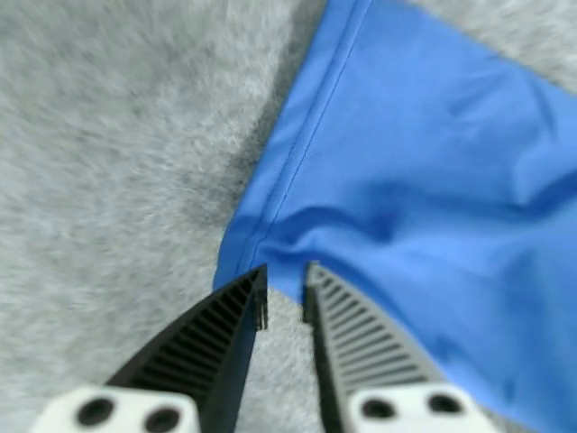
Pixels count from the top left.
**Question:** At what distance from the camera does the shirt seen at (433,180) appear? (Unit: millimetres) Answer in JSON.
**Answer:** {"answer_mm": 199}

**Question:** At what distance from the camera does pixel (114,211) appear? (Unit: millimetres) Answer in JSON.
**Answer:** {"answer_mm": 217}

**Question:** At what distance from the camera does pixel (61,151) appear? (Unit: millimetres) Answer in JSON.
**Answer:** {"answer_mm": 213}

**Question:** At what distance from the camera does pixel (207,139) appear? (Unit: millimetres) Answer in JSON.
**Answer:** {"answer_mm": 211}

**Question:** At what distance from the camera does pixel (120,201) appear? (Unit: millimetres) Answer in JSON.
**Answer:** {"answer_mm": 217}

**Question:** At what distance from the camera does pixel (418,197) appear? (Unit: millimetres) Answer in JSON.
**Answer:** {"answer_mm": 200}

